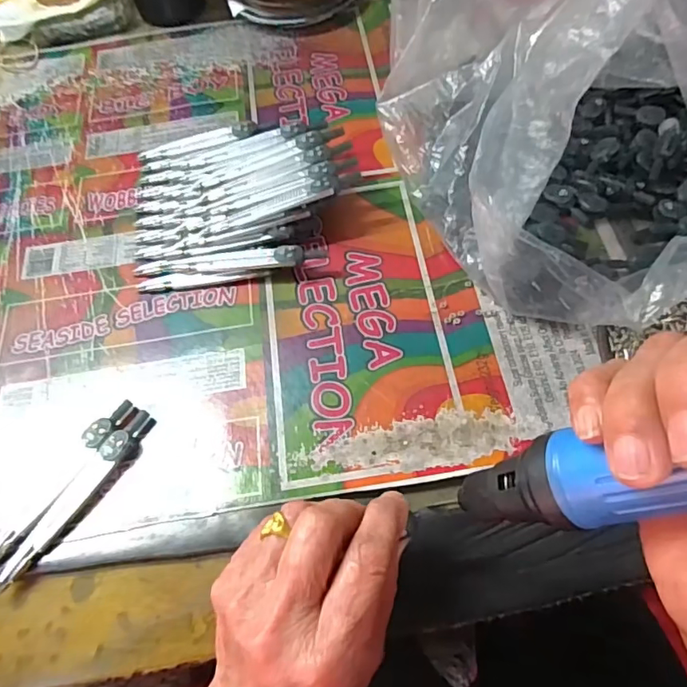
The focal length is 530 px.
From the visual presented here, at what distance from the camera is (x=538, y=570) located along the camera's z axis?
0.252 m

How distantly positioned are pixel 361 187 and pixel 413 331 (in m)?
0.130

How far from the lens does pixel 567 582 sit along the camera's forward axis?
0.249 meters

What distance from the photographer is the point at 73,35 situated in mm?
516

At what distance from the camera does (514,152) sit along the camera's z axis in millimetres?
343

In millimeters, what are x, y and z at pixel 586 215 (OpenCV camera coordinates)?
(166, -86, 360)

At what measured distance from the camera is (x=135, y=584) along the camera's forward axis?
27.6 centimetres

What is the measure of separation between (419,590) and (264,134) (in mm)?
330

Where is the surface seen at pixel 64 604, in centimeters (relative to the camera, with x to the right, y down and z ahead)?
(-14.2, 13.5, 27.3)

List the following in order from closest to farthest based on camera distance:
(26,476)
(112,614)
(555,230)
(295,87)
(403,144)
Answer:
(112,614)
(26,476)
(555,230)
(403,144)
(295,87)

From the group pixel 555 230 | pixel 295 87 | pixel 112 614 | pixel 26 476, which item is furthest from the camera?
pixel 295 87

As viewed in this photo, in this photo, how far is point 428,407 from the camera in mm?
307

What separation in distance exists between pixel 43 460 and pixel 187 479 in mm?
85

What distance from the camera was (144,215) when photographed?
40.2 centimetres

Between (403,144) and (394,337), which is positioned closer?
(394,337)

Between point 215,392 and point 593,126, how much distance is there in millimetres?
331

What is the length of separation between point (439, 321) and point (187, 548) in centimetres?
19.6

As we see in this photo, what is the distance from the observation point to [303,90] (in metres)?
0.463

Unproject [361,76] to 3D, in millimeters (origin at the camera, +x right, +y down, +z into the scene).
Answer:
(16, -226, 466)

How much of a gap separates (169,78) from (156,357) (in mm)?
281

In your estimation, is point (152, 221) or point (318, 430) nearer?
point (318, 430)

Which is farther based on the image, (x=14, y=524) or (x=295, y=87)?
(x=295, y=87)

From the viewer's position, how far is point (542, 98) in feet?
1.086
